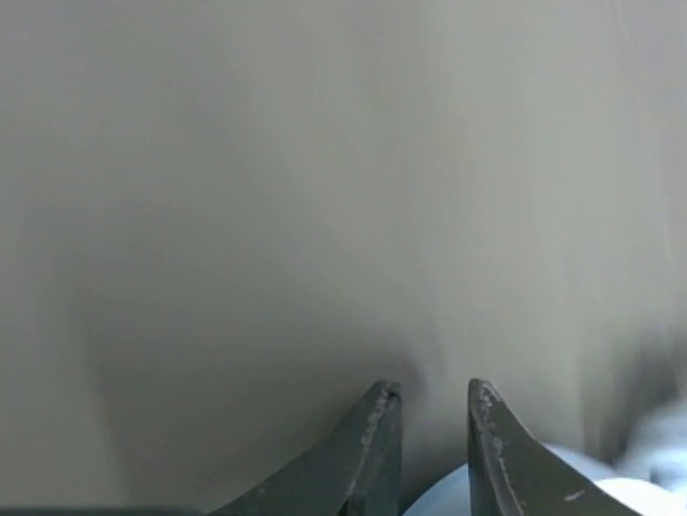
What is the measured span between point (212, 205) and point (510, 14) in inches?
3.49

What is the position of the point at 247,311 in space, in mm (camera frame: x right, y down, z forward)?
(-18, 10, 132)

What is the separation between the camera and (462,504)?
15.0 centimetres

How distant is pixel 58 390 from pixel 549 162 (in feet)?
0.41

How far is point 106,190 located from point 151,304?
21 millimetres

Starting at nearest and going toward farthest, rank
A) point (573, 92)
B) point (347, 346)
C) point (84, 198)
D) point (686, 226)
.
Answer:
point (84, 198) → point (347, 346) → point (573, 92) → point (686, 226)

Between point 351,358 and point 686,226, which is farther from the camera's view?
point 686,226

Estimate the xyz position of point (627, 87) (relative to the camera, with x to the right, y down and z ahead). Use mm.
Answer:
(80, -48, 187)

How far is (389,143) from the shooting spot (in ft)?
0.48

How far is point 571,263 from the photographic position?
0.581ft

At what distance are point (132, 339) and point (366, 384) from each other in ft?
0.16

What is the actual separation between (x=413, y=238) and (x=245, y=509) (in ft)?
0.28

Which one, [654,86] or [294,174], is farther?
[654,86]

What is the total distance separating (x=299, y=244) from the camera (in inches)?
5.42

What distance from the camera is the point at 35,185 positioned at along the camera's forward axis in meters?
0.12

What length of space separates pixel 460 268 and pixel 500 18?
6.1 centimetres

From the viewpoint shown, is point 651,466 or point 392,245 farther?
point 651,466

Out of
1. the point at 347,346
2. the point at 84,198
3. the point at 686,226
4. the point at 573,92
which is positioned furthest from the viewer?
the point at 686,226

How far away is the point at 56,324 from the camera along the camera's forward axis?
0.11 meters

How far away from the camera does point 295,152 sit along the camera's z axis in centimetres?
13.7

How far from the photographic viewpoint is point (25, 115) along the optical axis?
114 mm

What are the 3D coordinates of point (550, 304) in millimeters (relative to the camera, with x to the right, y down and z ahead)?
(55, 12, 174)

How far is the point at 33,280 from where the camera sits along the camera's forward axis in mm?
112
